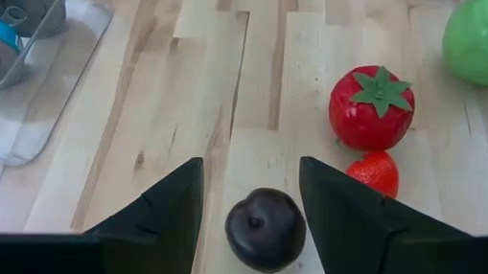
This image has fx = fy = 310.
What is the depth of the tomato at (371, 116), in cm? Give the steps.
Real span ≈ 6.6 cm
Endpoints: (371, 66), (371, 149)
Span in pixels = 149 - 66 = 83 px
Depth = focal length · real span / span in pixels = 310 · 6.6 / 83 = 24.7 cm
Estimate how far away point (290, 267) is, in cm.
23.7
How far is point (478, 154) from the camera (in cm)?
25.9
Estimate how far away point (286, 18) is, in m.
0.359
